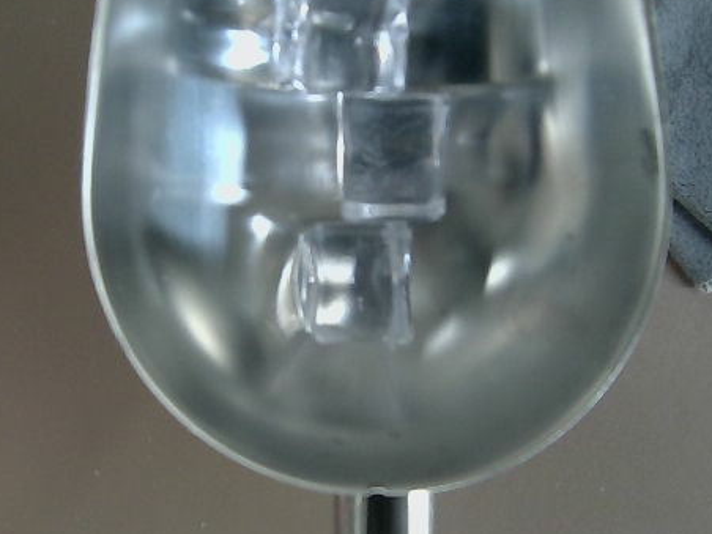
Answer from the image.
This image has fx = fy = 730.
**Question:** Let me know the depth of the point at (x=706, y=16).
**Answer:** The camera is 292 millimetres from the point at (x=706, y=16).

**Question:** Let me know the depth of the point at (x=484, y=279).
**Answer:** The camera is 149 millimetres from the point at (x=484, y=279).

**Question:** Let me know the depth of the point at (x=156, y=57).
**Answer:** The camera is 149 millimetres from the point at (x=156, y=57).

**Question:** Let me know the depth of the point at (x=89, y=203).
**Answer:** The camera is 146 millimetres from the point at (x=89, y=203).

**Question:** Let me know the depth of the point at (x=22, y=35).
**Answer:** The camera is 276 millimetres from the point at (x=22, y=35).

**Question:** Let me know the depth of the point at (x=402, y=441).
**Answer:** The camera is 128 millimetres from the point at (x=402, y=441).

